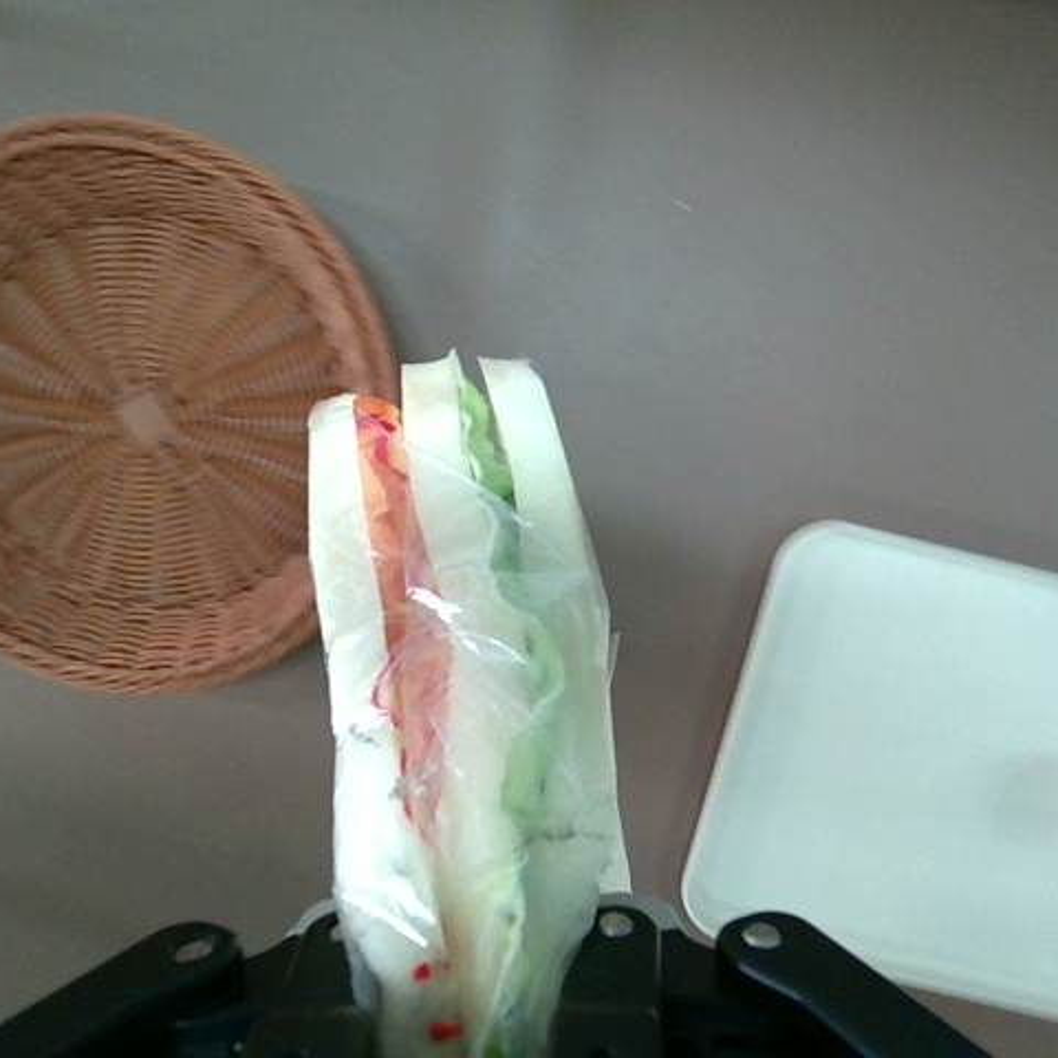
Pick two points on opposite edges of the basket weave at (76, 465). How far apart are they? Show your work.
True size ≈ 28.8 cm
Edges: (12, 658), (188, 136)
Size in the image = sqrt((188 - 12)^2 + (658 - 136)^2) = 551 px
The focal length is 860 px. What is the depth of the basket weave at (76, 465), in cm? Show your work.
Distance = focal length * true size / size in the image = 860 * 28.8 / 551 = 45.0 cm
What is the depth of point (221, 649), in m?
0.462
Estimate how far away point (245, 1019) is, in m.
0.099
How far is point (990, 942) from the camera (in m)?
0.527
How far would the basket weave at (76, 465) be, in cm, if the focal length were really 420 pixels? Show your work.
Distance = focal length * true size / size in the image = 420 * 28.8 / 551 = 22.0 cm
